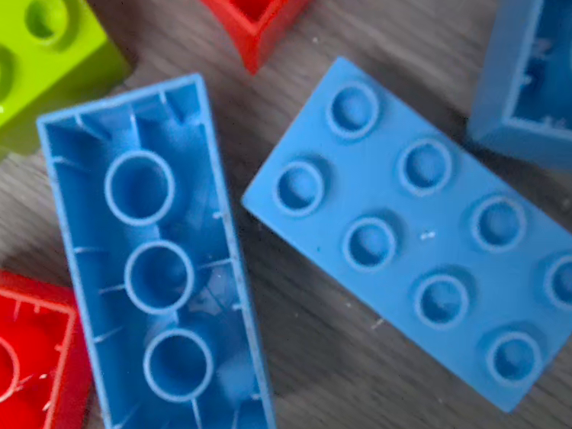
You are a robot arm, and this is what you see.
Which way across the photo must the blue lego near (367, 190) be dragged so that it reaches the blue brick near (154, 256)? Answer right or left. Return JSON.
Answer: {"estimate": "left"}
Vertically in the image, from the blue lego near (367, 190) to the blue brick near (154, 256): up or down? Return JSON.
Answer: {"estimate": "down"}
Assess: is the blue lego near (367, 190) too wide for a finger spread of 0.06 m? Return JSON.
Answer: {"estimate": false}
